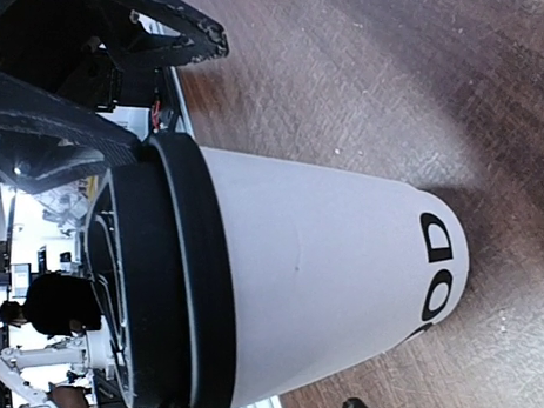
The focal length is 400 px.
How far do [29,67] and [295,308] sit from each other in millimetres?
141

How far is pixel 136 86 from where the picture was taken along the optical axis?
0.52 meters

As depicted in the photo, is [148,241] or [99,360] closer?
[148,241]

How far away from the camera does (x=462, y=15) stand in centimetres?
13.8

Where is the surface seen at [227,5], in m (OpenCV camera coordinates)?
(-0.042, -0.192, 0.351)

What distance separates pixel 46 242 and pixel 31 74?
394.0 cm

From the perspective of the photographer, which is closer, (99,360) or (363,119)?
(363,119)

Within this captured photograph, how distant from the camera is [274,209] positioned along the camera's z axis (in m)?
0.10

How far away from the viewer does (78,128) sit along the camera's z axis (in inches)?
4.19

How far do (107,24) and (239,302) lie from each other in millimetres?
136

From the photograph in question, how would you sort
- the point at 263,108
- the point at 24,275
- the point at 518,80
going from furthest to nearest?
1. the point at 24,275
2. the point at 263,108
3. the point at 518,80

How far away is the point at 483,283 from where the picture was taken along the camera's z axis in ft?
0.44

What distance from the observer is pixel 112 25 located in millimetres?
152

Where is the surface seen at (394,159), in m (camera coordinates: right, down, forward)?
(0.056, -0.020, 0.177)

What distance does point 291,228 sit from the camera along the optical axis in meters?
0.09

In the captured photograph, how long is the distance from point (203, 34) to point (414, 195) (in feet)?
0.31

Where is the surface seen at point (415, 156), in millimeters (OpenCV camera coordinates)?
(63, -20, 166)

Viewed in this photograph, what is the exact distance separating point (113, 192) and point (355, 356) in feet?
0.26

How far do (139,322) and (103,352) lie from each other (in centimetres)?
106.1

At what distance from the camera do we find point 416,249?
116mm

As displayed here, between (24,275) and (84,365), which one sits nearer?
(84,365)

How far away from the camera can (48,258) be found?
336.4 centimetres

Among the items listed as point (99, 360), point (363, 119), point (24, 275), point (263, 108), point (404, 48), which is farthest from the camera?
point (24, 275)
